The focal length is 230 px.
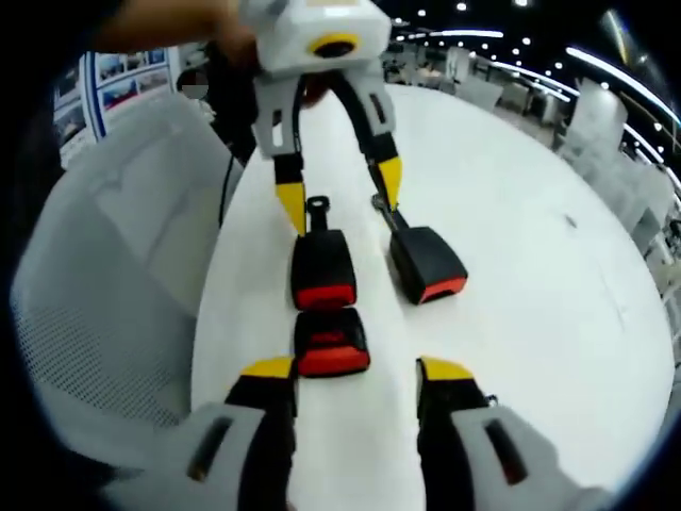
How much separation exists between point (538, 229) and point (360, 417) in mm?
353

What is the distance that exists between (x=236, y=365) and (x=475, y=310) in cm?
20.7

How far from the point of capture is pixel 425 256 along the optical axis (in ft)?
0.588

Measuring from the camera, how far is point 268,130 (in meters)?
0.128

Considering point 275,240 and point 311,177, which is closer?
point 275,240

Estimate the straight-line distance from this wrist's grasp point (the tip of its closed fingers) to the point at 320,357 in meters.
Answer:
0.020

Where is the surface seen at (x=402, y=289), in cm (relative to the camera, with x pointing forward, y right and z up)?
(19.3, 4.9, -2.4)

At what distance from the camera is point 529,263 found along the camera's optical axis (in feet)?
0.692

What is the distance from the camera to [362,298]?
0.187m

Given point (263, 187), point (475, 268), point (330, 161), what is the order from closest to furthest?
1. point (475, 268)
2. point (263, 187)
3. point (330, 161)

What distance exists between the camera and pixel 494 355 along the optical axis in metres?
0.149

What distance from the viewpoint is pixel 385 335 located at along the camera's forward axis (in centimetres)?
16.6

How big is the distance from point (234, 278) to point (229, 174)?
21.3 cm

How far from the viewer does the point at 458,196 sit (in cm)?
28.8

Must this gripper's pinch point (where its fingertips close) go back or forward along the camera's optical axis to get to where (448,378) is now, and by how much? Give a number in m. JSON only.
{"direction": "back", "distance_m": 0.047}

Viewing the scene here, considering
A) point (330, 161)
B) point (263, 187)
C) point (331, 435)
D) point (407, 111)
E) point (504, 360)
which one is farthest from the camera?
point (407, 111)

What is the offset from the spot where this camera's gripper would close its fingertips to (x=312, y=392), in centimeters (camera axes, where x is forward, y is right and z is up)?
(1.3, -2.8, -3.0)

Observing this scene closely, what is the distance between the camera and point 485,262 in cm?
21.2

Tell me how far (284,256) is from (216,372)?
0.417 ft

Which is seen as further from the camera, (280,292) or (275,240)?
(275,240)

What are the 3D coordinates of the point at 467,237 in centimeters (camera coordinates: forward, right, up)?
(23.4, 14.0, 2.8)

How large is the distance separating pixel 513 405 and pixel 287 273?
237 mm

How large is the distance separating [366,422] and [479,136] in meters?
0.730

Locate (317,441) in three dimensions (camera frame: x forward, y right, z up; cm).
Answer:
(11.5, -2.0, -12.1)

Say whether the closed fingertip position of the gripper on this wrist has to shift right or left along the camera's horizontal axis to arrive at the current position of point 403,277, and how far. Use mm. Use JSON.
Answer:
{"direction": "right", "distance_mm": 45}

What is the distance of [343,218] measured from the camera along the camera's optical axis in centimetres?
25.1

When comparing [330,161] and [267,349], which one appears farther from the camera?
[330,161]
